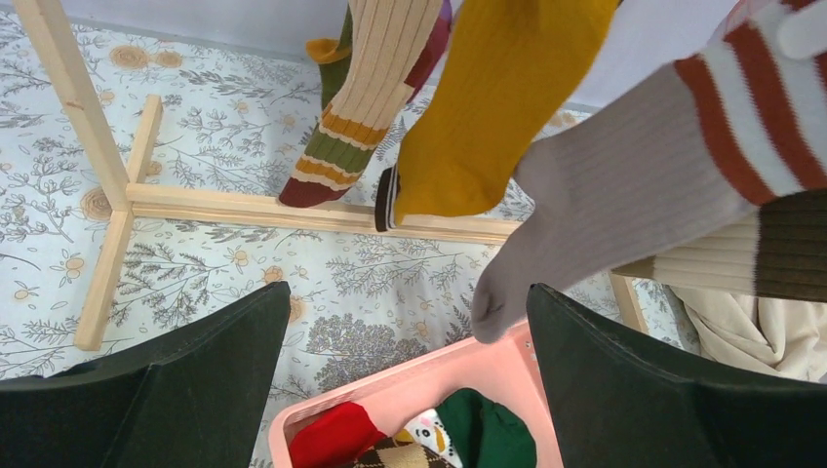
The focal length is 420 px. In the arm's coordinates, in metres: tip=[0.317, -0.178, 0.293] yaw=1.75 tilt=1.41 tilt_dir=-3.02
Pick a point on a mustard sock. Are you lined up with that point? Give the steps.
Mustard sock: at (489, 106)
Going straight down, the gripper lands at: (324, 391)
Error right in the image ≈ 0.053 m
Error up in the image ≈ 0.129 m
Image right, in the arm's axes = (cos(yaw), sin(yaw)) = (cos(1.75), sin(1.75)) = (-0.178, 0.984)
Image up, in the arm's axes = (-sin(yaw), cos(yaw)) = (-0.984, -0.178)
Move = error right × image right + error up × image up = 0.053 × (-0.178, 0.984) + 0.129 × (-0.984, -0.178) = (-0.136, 0.029) m
Target = tip + move = (0.317, -0.178) + (-0.136, 0.029) = (0.181, -0.149) m
Distance to move = √((-0.136)² + 0.029²) = 0.139 m
Lined up (within 0.02 m)? 0.139 ≥ 0.02, so no
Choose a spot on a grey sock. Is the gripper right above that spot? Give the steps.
Grey sock: at (614, 195)
Going straight down, the gripper lands at: (324, 391)
Error right in the image ≈ 0.110 m
Error up in the image ≈ 0.068 m
Image right, in the arm's axes = (cos(yaw), sin(yaw)) = (cos(1.75), sin(1.75)) = (-0.178, 0.984)
Image up, in the arm's axes = (-sin(yaw), cos(yaw)) = (-0.984, -0.178)
Move = error right × image right + error up × image up = 0.110 × (-0.178, 0.984) + 0.068 × (-0.984, -0.178) = (-0.086, 0.096) m
Target = tip + move = (0.317, -0.178) + (-0.086, 0.096) = (0.231, -0.082) m
Distance to move = √((-0.086)² + 0.096²) = 0.129 m
Lined up (within 0.02 m)? 0.129 ≥ 0.02, so no
